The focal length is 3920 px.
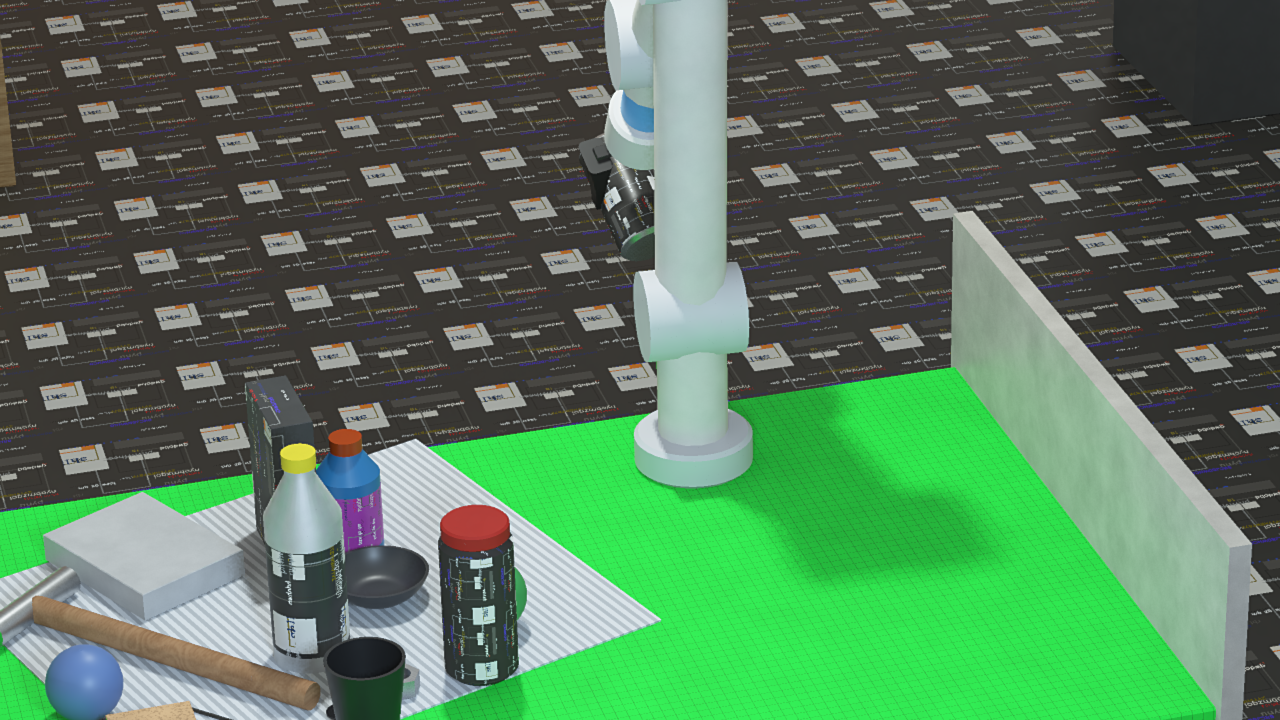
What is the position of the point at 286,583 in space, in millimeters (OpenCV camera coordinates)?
(-305, 193, 3378)

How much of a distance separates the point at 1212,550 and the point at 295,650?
0.795m

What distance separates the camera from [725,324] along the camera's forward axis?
3634 millimetres

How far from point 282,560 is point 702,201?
0.524m

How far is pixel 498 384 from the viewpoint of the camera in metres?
5.387

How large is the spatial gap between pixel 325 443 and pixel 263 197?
79.9 cm

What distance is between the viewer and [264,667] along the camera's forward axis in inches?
133.04

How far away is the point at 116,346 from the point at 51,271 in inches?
10.84

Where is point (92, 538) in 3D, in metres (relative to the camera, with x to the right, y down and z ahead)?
(-0.500, 0.163, 3.580)

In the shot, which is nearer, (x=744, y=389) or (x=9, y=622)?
(x=9, y=622)

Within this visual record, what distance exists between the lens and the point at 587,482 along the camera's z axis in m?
3.712

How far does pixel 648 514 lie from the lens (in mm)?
3655

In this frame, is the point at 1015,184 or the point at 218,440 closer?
the point at 218,440

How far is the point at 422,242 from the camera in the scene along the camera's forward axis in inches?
228.07

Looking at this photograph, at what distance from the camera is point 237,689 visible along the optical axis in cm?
339.6

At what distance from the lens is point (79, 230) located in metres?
5.858

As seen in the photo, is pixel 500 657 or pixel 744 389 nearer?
pixel 500 657
